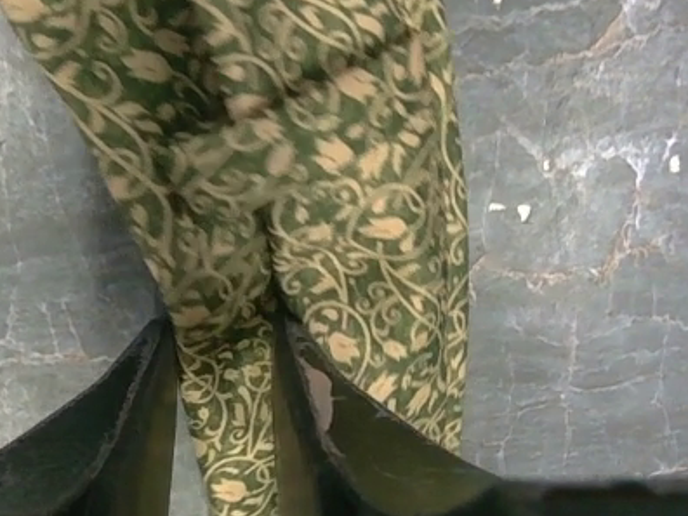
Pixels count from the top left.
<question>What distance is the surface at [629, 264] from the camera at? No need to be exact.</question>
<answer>About 17 centimeters</answer>
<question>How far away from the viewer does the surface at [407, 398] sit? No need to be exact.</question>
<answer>About 16 centimeters</answer>
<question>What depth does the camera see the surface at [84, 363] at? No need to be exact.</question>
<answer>About 15 centimeters</answer>
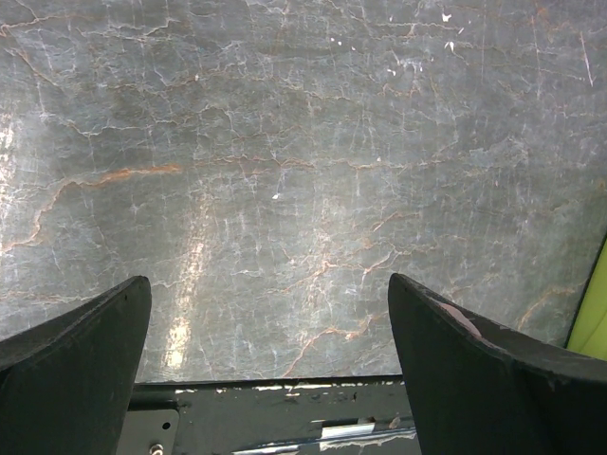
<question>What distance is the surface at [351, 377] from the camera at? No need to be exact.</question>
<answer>About 41 centimeters</answer>
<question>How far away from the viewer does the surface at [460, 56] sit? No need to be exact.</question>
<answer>About 40 centimeters</answer>
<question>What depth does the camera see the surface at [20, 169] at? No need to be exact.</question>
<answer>About 24 centimeters</answer>
